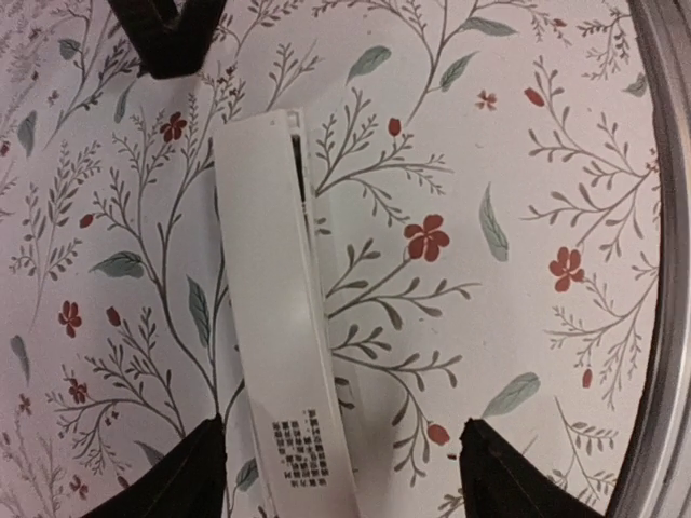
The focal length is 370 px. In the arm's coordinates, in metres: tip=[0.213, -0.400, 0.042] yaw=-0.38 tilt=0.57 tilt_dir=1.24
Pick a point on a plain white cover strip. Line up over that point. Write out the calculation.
Plain white cover strip: at (276, 304)
Going straight down, the gripper lands at: (345, 425)
Gap right in the image: about -0.021 m
Gap up in the image: about 0.038 m
Image right, in the arm's axes = (cos(yaw), sin(yaw)) = (cos(-0.38), sin(-0.38)) = (0.929, -0.371)
Image up, in the arm's axes = (-sin(yaw), cos(yaw)) = (0.371, 0.929)
Move = gap right * image right + gap up * image up = -0.021 * (0.929, -0.371) + 0.038 * (0.371, 0.929) = (-0.005, 0.043) m
Target = tip + move = (0.213, -0.400) + (-0.005, 0.043) = (0.208, -0.357) m
Distance to move = sqrt((-0.005)^2 + 0.043^2) = 0.043 m
Lined up already (within 0.02 m)? 0.043 >= 0.02, so no
